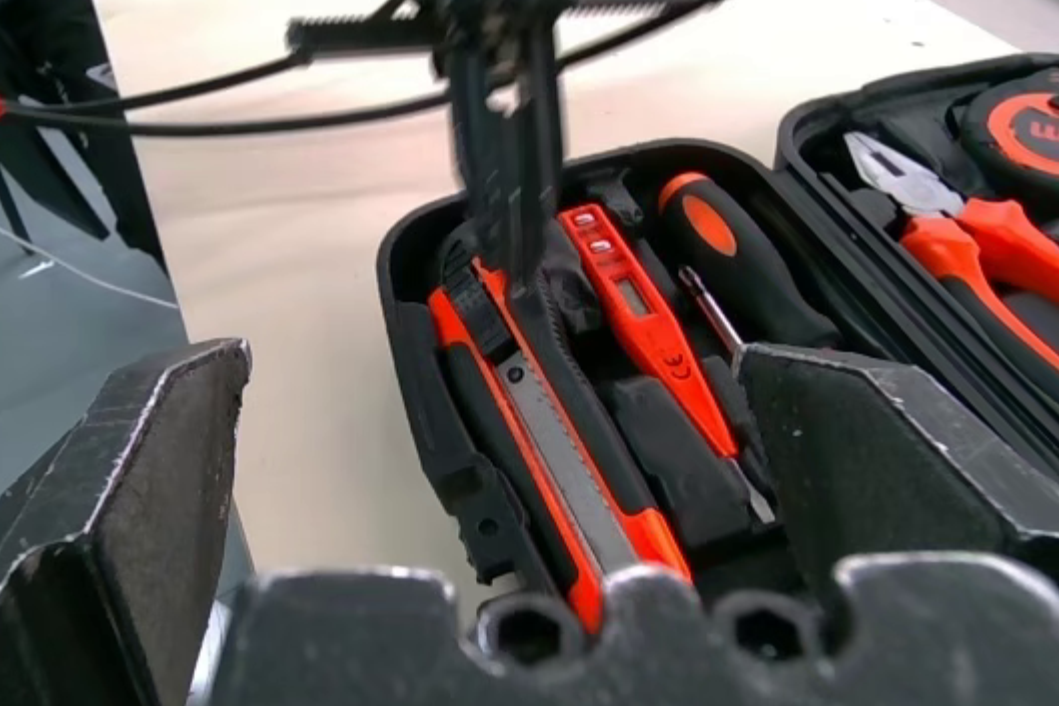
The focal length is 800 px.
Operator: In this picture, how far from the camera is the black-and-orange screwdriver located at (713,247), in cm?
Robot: 25.6
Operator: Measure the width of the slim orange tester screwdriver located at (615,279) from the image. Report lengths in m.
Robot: 0.018
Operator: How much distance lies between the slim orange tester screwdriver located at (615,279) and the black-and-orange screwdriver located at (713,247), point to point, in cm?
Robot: 3.4
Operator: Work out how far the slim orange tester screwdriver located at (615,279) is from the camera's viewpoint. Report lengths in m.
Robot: 0.255
